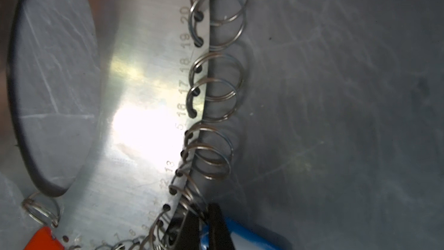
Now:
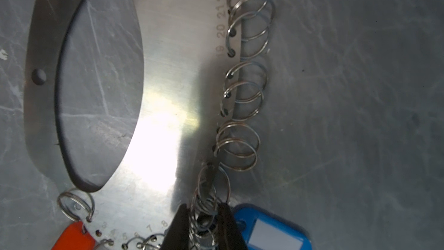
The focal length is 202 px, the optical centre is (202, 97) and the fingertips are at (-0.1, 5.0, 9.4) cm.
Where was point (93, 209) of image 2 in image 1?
[58, 214]
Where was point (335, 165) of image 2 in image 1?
[320, 151]
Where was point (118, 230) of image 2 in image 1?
[85, 237]
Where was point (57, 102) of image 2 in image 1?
[13, 100]
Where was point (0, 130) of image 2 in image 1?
out of view
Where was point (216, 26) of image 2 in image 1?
[179, 8]
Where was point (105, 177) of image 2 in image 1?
[66, 180]
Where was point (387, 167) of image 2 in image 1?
[387, 149]
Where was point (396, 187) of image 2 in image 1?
[401, 173]
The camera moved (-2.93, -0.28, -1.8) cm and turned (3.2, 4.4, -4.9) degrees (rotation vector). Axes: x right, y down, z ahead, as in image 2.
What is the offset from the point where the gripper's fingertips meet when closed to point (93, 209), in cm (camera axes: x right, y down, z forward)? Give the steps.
In image 1: (58, 214)
Lens distortion: small
Corrected for the turn = (58, 214) rotated by (-3.2, -4.4, 4.9) degrees = (16, 223)
Disparity in x = 16 − 93 = -77 px
Pixels from centre = 16 − 202 = -186 px
Depth = (focal length × move right − pixels from centre × move ahead) / disparity = (202 × (-2.93) − (-186) × (-1.8)) / (-77) = (-591.86 − 334.8) / (-77) = -926.66 / (-77) = 12.0 cm
Right of the camera ≈ -6.5 cm
Down from the camera ≈ 6.2 cm
Offset = (right, down, depth) − fingertips = (-6.5, 6.2, 12.0) − (-0.1, 5.0, 9.4) = (-6.4, 1.2, 2.6) cm
Would closing now pinch that exact spot? no
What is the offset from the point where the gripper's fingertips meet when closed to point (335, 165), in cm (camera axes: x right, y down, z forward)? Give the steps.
In image 1: (320, 151)
Lens distortion: small
Corrected for the turn = (320, 151) rotated by (-3.2, -4.4, 4.9) degrees = (297, 170)
Disparity in x = 297 − 335 = -38 px
Pixels from centre = 297 − 202 = 95 px
Depth = (focal length × move right − pixels from centre × move ahead) / disparity = (202 × (-2.93) − 95 × (-1.8)) / (-38) = (-591.86 − (-171)) / (-38) = -420.86 / (-38) = 11.1 cm
Right of the camera ≈ 7.3 cm
Down from the camera ≈ 3.5 cm
Offset = (right, down, depth) − fingertips = (7.3, 3.5, 11.1) − (-0.1, 5.0, 9.4) = (7.4, -1.5, 1.7) cm
Would closing now pinch that exact spot? no
